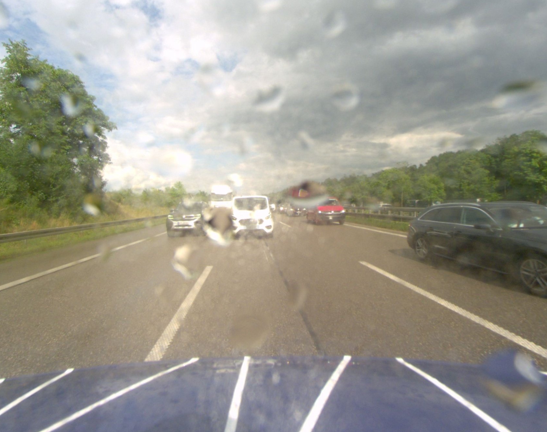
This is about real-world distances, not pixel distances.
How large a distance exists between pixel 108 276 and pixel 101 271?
812mm

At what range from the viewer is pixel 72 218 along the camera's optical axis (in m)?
19.1

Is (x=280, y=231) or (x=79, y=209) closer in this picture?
(x=280, y=231)

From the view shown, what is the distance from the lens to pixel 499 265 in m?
5.52

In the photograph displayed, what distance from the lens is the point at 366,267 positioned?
25.2 ft

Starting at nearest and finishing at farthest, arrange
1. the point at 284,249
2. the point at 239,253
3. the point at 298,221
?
the point at 239,253, the point at 284,249, the point at 298,221

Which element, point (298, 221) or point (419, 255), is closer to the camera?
point (419, 255)

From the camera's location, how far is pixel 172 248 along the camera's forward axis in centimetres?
1148

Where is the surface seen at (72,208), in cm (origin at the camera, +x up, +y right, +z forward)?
(47, -1383, 1907)

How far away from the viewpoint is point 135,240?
1416 centimetres

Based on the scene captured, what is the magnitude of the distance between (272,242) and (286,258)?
3.79m

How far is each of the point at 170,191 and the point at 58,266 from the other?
70495 millimetres

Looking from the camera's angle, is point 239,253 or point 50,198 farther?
point 50,198

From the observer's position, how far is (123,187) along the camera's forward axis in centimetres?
4278

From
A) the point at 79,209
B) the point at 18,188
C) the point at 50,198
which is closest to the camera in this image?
the point at 18,188

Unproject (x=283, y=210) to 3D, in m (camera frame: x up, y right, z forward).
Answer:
(0.88, 1.33, 45.13)

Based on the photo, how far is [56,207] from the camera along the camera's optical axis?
695 inches

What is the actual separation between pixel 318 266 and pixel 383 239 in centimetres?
624

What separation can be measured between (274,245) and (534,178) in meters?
43.6

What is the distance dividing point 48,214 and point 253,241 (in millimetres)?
13824

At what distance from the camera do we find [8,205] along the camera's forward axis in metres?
14.3

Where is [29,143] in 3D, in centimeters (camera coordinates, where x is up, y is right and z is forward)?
(434, -1477, 1648)

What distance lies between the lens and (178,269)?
25.4 ft
